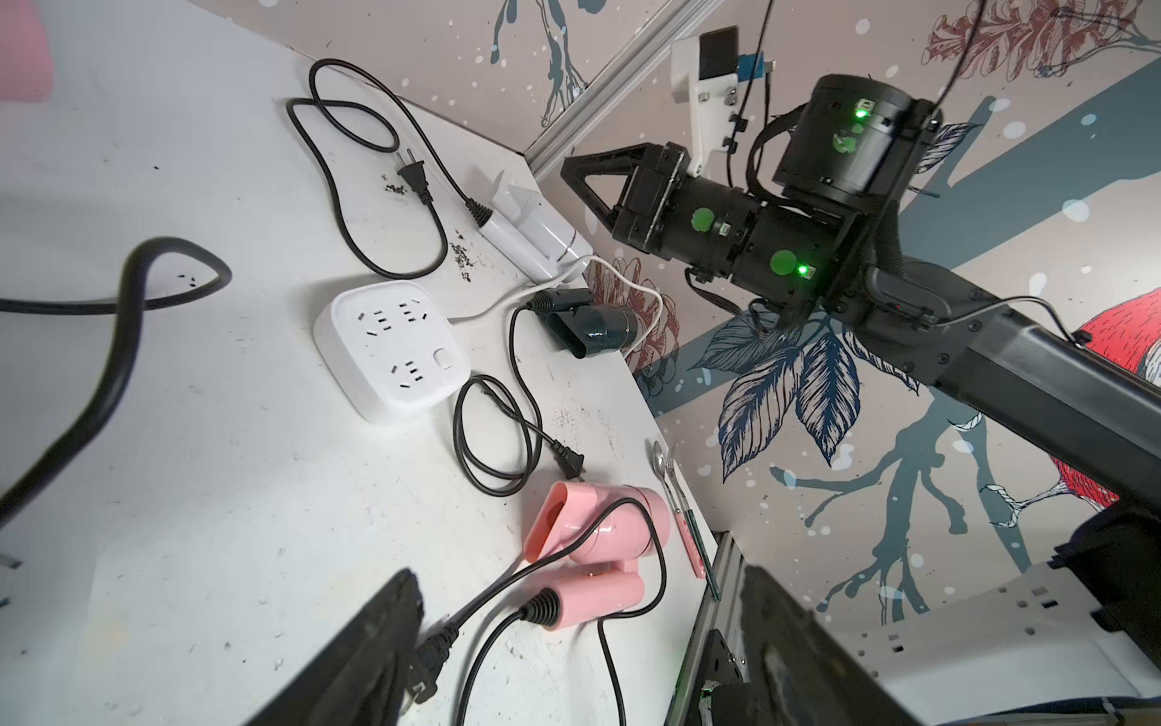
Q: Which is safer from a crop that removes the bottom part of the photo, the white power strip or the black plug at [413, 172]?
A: the black plug
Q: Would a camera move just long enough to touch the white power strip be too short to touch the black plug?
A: yes
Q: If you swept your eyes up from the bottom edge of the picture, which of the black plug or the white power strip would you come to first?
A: the white power strip
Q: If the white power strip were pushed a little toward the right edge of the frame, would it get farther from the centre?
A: no
